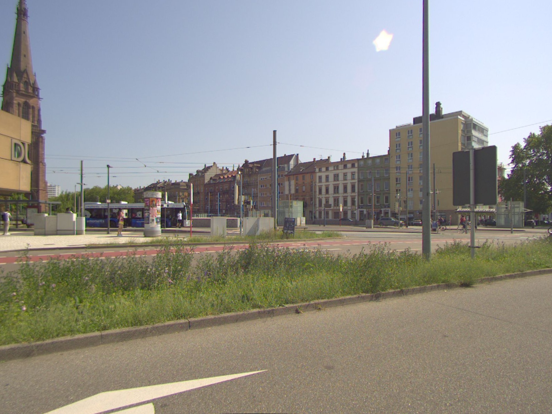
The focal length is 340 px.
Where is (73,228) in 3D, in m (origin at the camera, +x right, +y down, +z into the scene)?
(-13.80, 1.42, 22.48)

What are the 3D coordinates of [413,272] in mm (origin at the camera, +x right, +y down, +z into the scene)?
(2699, 1242, 6814)

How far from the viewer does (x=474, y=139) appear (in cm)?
8005

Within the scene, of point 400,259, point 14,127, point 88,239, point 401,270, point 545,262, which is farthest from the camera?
point 14,127

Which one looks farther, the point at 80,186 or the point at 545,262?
the point at 80,186

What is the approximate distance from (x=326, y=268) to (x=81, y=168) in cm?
3613

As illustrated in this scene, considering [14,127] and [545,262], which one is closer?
[545,262]

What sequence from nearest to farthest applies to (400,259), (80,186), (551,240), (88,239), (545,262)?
1. (400,259)
2. (545,262)
3. (551,240)
4. (88,239)
5. (80,186)

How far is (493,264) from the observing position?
26.7ft

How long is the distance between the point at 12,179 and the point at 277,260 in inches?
873

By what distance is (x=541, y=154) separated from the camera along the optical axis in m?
72.7

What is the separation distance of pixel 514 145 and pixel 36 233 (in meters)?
88.3

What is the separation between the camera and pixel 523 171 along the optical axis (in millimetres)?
73088

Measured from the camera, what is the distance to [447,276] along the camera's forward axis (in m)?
7.12

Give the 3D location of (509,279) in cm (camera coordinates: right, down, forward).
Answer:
(519, 155, 784)

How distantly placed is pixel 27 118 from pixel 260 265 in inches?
936

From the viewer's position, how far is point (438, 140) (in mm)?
78077

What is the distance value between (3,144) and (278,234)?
1806 centimetres

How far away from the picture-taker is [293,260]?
291 inches

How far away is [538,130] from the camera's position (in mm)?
71059

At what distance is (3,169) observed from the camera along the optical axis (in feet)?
67.5

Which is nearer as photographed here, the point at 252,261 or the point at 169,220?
the point at 252,261

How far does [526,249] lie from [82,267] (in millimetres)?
11964
